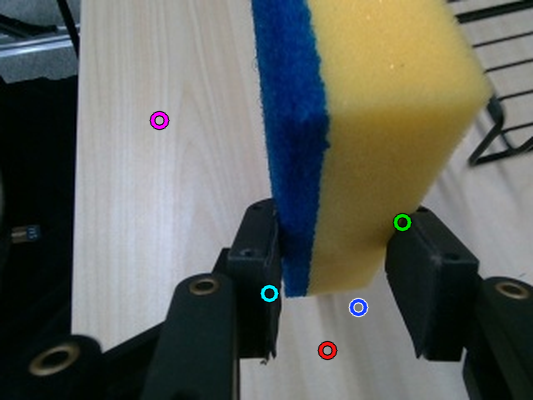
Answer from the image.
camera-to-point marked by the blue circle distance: 0.174 m
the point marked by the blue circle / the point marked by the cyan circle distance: 0.114 m
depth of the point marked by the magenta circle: 0.231 m
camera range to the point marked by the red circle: 0.168 m
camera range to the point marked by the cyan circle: 0.074 m
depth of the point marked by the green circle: 0.082 m
